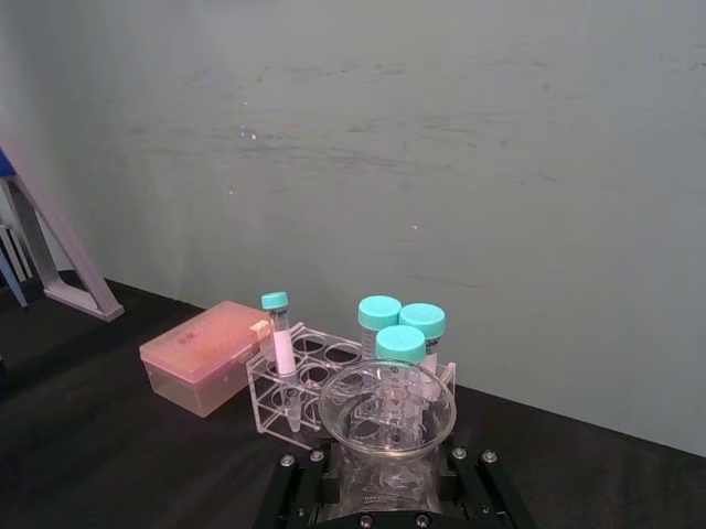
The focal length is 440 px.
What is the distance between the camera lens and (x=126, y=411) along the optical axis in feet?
1.383

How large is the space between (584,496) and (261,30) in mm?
756

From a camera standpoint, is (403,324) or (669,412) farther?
(669,412)

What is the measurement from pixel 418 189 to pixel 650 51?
1.077ft

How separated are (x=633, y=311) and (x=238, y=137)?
2.355 ft

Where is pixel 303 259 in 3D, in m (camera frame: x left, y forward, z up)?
(0.096, 0.862, 0.012)

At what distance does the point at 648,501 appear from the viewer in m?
0.310

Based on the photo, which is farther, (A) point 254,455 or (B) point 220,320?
(B) point 220,320

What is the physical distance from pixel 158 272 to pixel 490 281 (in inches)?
33.95

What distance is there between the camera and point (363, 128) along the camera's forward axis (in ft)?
2.267

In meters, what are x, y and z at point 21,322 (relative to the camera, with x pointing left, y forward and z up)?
(0.456, 0.592, -0.078)

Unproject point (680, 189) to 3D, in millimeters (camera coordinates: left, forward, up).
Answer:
(-394, 518, 92)

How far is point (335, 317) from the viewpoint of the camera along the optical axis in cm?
87.9

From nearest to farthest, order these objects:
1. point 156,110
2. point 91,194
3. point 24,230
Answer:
point 24,230
point 156,110
point 91,194

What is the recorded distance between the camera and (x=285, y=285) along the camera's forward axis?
0.920 metres

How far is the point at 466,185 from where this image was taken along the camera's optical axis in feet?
2.115

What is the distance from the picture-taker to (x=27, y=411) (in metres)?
0.429

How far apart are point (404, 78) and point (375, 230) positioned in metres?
0.247

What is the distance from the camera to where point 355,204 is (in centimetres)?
75.3

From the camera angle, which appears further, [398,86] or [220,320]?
[398,86]

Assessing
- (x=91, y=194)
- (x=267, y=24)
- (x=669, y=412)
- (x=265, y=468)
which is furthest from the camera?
(x=91, y=194)

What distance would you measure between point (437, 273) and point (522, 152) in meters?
0.234

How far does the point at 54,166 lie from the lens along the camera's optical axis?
119.7cm
